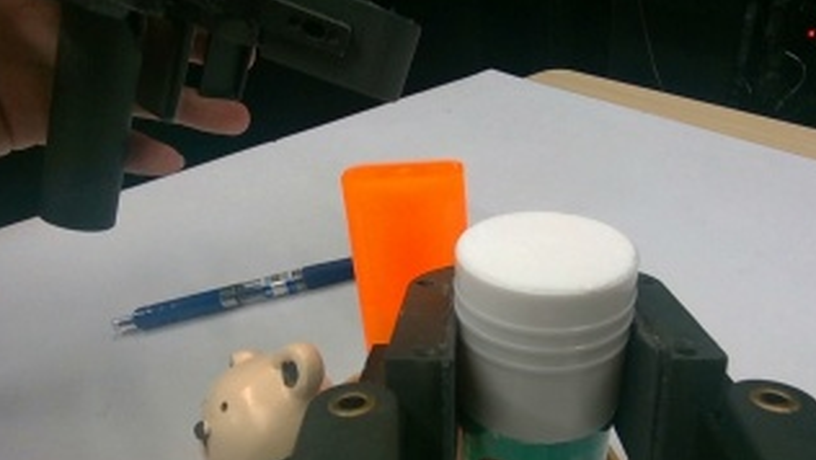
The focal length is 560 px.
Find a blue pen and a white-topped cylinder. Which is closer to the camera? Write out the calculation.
Blue pen: pixel (324, 275), depth ≈ 29.7 cm
White-topped cylinder: pixel (546, 277), depth ≈ 7.8 cm
Comparison: 7.8 < 29.7
Closer: white-topped cylinder
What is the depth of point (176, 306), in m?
0.284
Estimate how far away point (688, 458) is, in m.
0.077
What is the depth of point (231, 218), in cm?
37.4
